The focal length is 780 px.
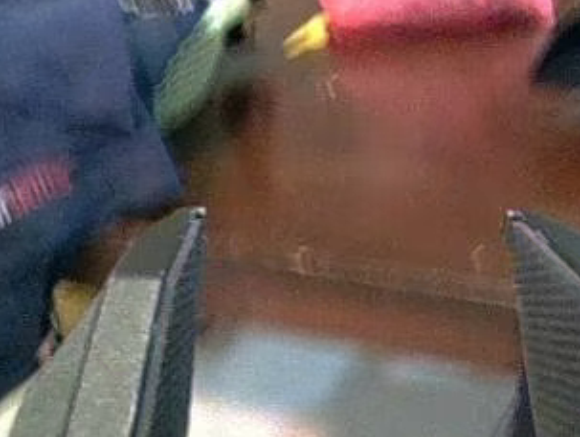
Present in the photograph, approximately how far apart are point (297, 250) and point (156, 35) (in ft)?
0.569

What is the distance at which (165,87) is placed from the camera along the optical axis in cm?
53.3

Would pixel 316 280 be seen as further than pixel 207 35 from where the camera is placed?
No

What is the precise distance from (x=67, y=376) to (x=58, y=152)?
16.24 inches

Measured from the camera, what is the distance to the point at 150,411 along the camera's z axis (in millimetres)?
75

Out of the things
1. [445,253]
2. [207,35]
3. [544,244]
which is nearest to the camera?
[544,244]

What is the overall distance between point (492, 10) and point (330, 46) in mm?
161

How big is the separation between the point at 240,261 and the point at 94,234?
94 mm

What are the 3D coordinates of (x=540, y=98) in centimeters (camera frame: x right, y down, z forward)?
(19.3, -9.3, 59.2)

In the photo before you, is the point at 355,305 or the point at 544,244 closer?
the point at 544,244

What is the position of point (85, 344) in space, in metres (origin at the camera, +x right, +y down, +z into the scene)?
(-0.021, 0.013, 0.080)

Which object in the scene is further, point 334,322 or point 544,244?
point 334,322

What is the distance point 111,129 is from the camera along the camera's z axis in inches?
18.43

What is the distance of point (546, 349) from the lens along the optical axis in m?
0.101

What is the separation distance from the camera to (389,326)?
440 mm

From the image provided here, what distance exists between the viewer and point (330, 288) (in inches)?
17.38

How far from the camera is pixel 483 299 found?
1.318ft

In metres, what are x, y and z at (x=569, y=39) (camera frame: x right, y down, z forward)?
(0.196, -0.125, 0.533)

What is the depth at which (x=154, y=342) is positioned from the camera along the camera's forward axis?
8.1 cm

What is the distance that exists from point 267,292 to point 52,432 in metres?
0.394

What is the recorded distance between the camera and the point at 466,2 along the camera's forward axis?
0.728 m

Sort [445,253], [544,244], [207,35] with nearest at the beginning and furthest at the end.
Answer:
[544,244]
[445,253]
[207,35]

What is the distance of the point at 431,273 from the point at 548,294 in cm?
32.2
